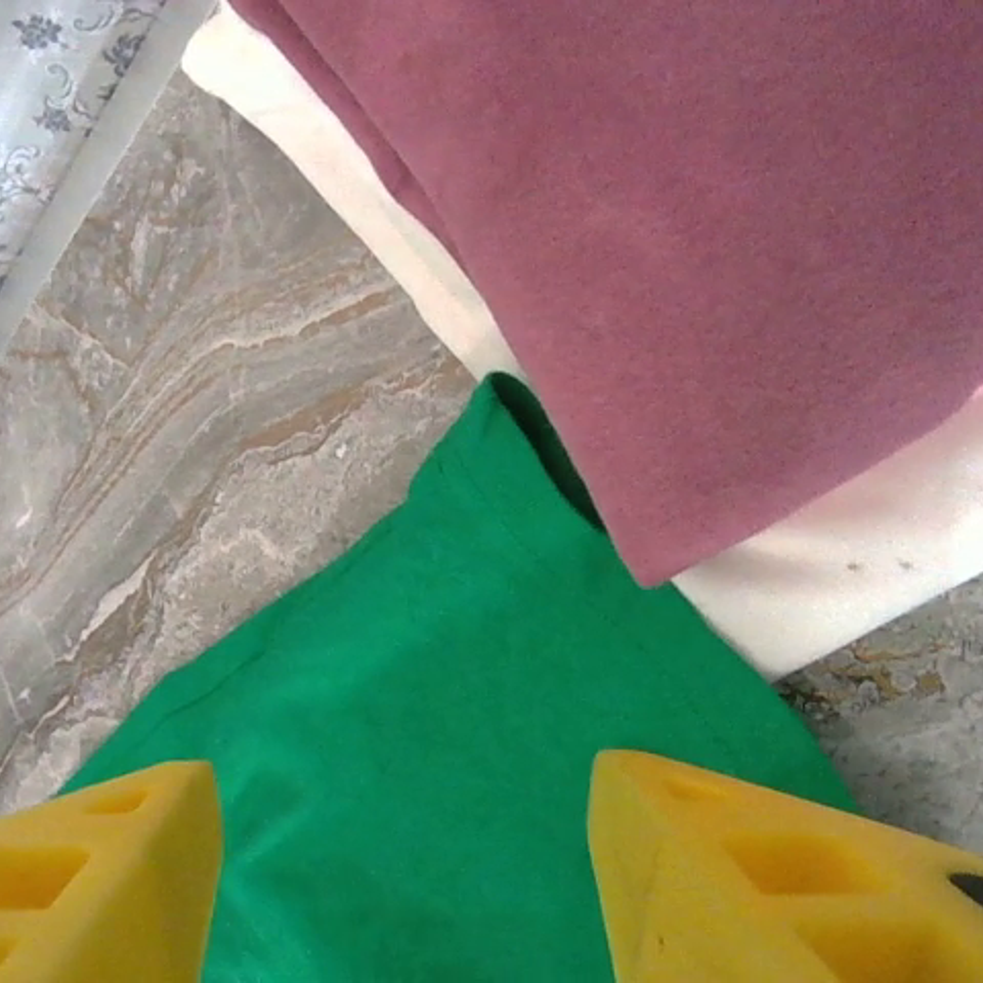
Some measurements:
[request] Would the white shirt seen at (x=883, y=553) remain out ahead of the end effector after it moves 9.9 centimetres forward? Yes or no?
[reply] no
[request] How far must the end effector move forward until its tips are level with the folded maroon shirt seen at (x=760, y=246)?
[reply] Looks like 0.041 metres.
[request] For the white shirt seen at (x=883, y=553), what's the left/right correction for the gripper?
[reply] That's 0.079 metres right.
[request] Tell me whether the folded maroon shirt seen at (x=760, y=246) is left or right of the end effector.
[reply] The folded maroon shirt seen at (x=760, y=246)? right.
